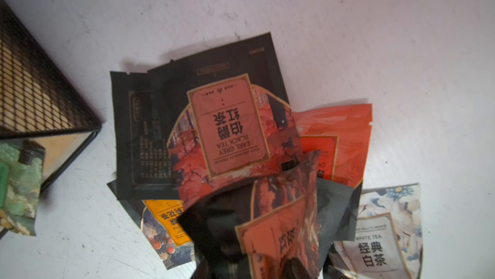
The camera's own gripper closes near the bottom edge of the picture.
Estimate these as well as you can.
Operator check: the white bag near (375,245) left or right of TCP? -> Right
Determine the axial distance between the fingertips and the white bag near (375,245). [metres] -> 0.038m
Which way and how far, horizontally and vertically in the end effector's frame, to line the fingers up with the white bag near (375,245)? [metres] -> 0.090m right, 0.026m down
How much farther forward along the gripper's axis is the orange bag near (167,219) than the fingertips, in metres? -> 0.055m
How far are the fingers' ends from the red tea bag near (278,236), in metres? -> 0.030m
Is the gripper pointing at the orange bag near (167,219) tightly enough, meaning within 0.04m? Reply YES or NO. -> NO
